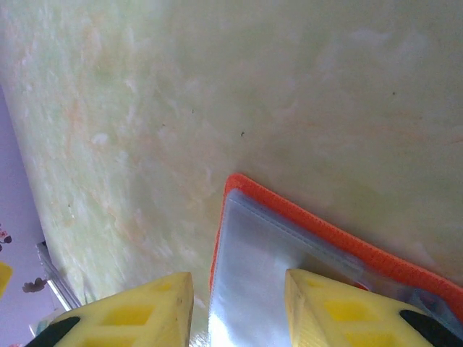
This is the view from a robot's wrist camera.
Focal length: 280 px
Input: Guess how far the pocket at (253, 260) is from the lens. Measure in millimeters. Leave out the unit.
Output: 108
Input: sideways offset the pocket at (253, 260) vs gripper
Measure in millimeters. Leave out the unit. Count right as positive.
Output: 6
